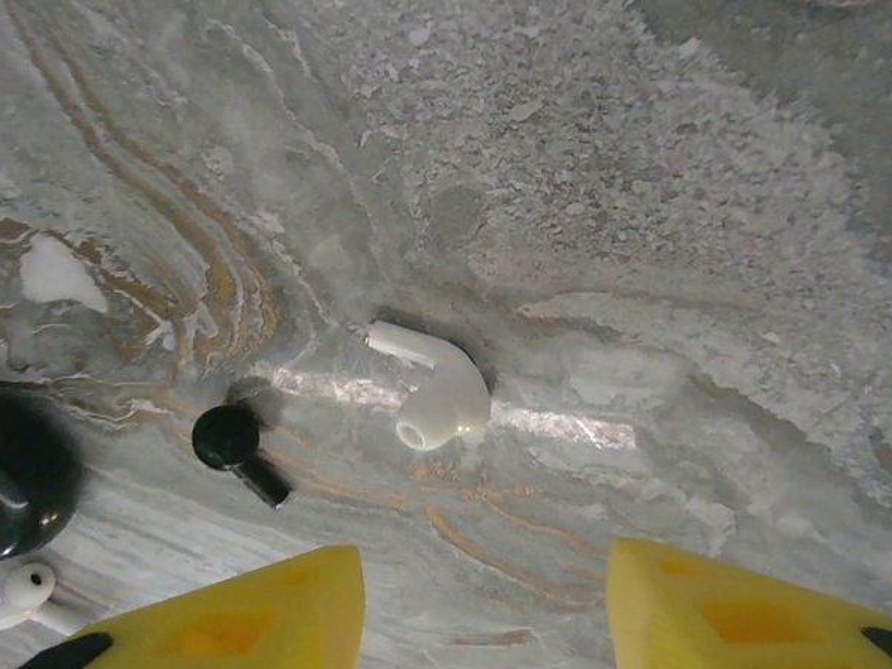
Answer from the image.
(1) Once the photo is flipped top to bottom, which side of the frame holds the black earbud at (239, 446), left or right?
Solution: left
(2) Scanning the photo from left to right, which object comes up first: the black earbud at (239, 446) or the white earbud at (434, 384)?
Solution: the black earbud
